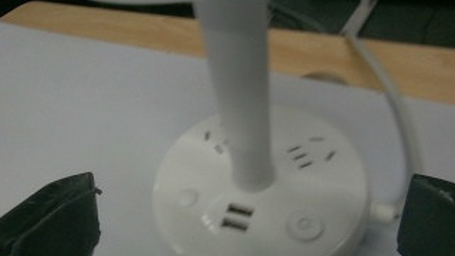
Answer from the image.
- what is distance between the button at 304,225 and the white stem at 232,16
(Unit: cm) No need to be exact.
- ~10 cm
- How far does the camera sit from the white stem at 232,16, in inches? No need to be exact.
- ~4 in
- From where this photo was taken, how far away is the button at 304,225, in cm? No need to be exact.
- ~15 cm
